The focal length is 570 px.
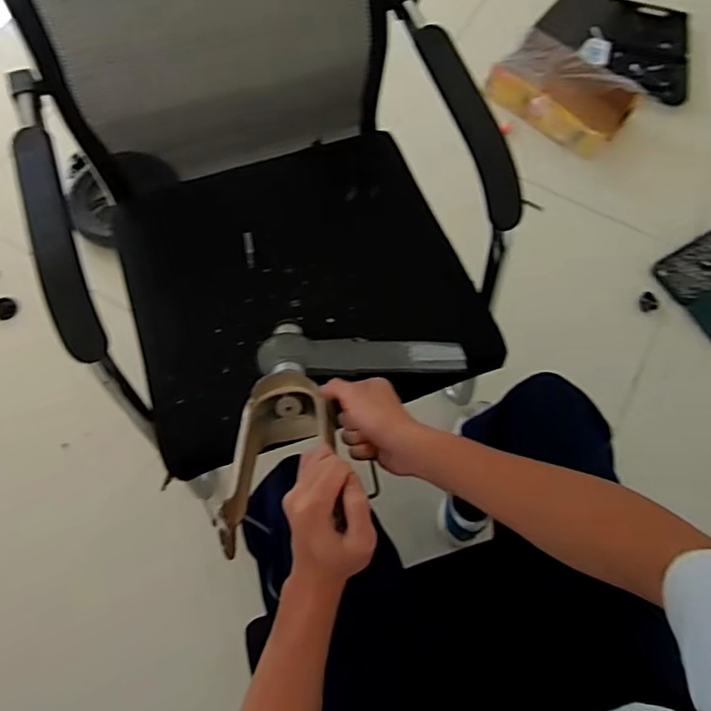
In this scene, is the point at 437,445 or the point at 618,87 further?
the point at 618,87

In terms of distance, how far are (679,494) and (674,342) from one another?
344 millimetres

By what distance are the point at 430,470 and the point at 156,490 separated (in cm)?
86.3

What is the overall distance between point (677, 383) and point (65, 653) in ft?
4.644

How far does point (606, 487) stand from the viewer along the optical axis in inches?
17.58

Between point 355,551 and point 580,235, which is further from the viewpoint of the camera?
point 580,235

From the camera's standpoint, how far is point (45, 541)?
112.0 centimetres

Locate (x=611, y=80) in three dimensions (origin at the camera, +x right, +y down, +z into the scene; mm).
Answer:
(654, -703, 1457)

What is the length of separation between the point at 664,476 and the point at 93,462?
1.243 metres

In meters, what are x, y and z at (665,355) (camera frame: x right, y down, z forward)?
(0.714, 0.001, 1.311)

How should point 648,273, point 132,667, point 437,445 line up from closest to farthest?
1. point 437,445
2. point 132,667
3. point 648,273

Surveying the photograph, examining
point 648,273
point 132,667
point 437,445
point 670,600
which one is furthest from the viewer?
point 648,273

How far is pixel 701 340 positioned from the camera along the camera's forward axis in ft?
4.229

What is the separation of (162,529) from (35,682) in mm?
333

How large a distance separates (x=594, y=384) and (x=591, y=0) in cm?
109.9

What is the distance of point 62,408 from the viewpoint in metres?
1.182

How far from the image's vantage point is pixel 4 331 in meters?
1.282

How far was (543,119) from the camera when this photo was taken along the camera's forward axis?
4.706ft

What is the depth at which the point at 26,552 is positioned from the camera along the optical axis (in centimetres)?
110.8

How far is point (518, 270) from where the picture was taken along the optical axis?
135.8cm

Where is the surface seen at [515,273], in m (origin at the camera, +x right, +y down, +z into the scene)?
(0.382, -0.197, 1.362)

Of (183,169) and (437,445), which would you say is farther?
(183,169)

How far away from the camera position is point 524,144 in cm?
150.7
